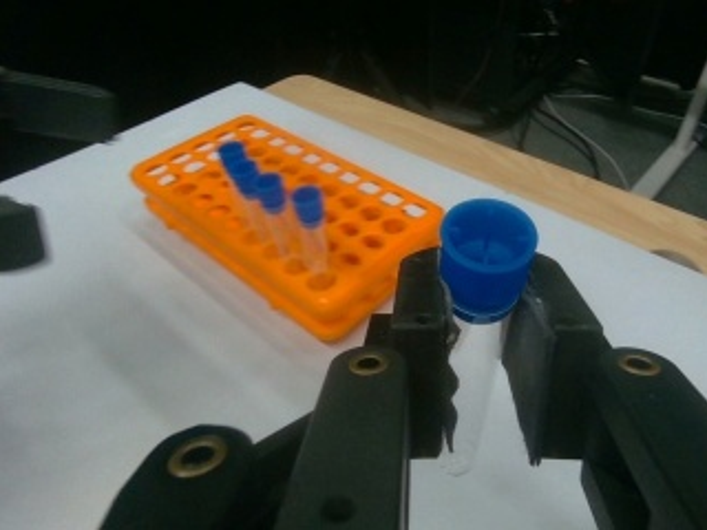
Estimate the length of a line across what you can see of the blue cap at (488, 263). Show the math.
True size ≈ 1.9 cm
Endpoints: (488, 199), (488, 321)
Size in pixels = 321 - 199 = 122 px
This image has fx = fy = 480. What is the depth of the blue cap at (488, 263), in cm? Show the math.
Depth = focal length × true size / size in pixels = 480 × 1.9 / 122 = 7.5 cm
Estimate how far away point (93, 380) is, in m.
0.30
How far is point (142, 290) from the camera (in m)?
0.36
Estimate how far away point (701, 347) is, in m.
0.32
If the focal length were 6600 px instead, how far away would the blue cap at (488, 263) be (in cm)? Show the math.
Depth = focal length × true size / size in pixels = 6600 × 1.9 / 122 = 102.8 cm
